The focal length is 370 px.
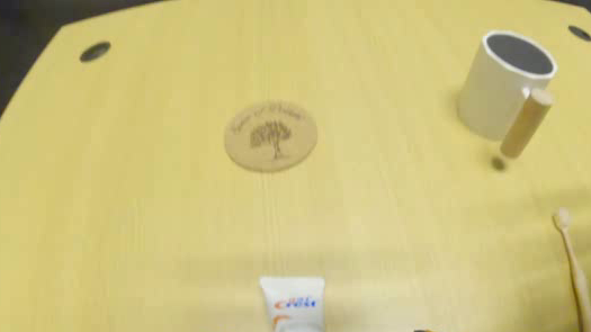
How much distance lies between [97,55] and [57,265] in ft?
1.436

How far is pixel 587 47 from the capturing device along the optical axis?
19.41 inches

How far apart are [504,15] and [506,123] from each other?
42.2cm

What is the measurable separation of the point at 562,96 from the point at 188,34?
595 mm

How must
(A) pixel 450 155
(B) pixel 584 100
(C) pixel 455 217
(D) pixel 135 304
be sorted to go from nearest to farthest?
(D) pixel 135 304
(C) pixel 455 217
(A) pixel 450 155
(B) pixel 584 100

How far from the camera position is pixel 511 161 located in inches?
13.18

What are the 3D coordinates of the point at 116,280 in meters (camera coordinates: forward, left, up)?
(0.274, 0.161, -0.113)

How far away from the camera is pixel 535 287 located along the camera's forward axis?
0.797ft

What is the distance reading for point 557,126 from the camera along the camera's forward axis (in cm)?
36.0

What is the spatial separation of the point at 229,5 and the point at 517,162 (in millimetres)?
583

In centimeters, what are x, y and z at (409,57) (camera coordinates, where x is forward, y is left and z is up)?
(46.5, -15.7, 17.4)

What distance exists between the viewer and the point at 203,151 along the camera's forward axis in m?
0.369

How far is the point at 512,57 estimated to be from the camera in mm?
327

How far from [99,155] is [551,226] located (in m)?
0.494

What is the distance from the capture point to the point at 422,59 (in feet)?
1.520

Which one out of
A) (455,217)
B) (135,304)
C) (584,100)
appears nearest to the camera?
(135,304)

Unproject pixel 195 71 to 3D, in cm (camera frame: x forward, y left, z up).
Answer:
(47.0, 14.1, 14.9)

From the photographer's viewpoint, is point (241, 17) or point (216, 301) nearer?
point (216, 301)

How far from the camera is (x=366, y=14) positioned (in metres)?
0.562

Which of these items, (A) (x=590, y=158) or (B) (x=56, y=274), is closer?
(B) (x=56, y=274)

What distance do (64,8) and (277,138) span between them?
90.0 centimetres

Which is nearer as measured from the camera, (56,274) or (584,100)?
(56,274)

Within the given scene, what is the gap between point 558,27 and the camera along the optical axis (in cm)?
54.4
